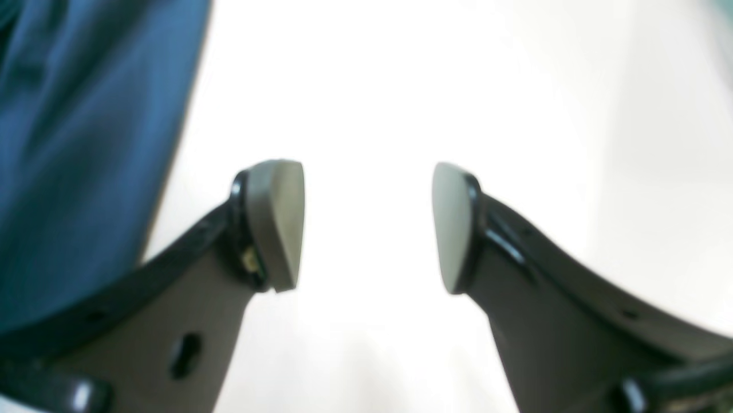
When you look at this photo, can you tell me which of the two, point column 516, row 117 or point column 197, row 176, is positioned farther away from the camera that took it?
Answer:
Point column 516, row 117.
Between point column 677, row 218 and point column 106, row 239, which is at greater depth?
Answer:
Point column 677, row 218.
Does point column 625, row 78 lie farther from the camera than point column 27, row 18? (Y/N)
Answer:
Y.
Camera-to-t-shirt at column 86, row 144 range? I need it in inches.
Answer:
8 in.
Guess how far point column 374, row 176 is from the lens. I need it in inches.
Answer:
9 in.
